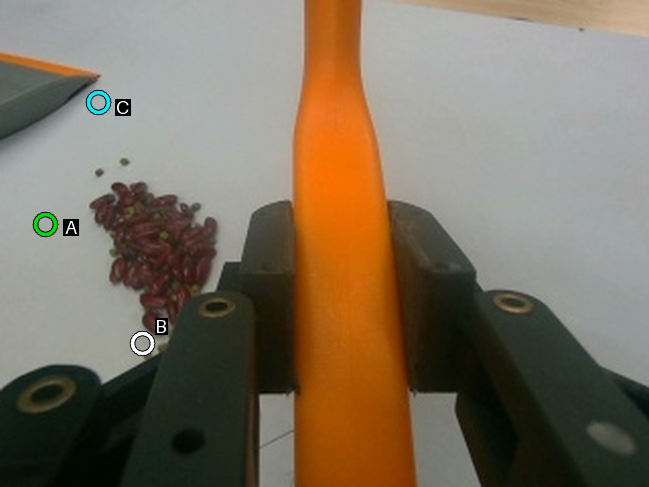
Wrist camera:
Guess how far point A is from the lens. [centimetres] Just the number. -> 26.5
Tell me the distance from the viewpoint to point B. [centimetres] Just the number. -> 21.0
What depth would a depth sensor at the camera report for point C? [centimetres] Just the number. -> 33.8
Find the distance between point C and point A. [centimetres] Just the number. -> 12.4
